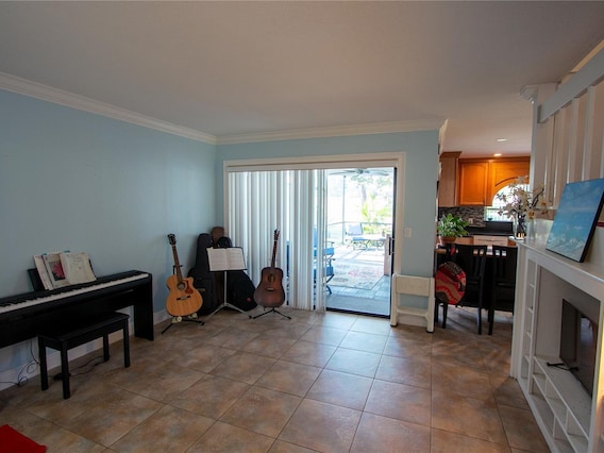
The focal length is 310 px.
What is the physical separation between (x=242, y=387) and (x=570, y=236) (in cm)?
244

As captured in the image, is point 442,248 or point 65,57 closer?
point 65,57

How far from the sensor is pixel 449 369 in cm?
268

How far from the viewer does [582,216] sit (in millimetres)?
1519

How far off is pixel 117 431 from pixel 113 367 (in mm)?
909

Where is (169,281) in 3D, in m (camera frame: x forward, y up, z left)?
(3.57, -0.62, 1.49)

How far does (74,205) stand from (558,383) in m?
3.92

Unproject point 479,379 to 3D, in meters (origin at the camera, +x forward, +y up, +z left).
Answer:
(2.52, -1.28, -1.49)

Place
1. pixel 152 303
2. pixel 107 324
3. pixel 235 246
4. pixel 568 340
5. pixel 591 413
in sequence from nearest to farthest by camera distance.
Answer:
pixel 591 413, pixel 568 340, pixel 107 324, pixel 152 303, pixel 235 246

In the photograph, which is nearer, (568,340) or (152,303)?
(568,340)

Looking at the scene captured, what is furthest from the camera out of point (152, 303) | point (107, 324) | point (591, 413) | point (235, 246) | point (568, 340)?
point (235, 246)

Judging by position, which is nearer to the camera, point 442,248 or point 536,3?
point 536,3

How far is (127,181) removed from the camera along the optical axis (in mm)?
3345

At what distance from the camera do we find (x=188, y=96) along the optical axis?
276 cm

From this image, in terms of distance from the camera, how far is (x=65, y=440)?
6.41 ft

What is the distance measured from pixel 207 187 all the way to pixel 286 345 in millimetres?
2468

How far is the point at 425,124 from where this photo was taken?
3.36 m

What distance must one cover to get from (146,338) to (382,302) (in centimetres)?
309

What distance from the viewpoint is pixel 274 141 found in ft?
13.6

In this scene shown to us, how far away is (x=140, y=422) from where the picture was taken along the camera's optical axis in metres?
2.10

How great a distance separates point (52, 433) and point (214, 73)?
259cm

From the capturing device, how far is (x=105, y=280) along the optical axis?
2979mm

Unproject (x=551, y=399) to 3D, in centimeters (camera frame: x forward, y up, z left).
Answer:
(177, -103, -149)
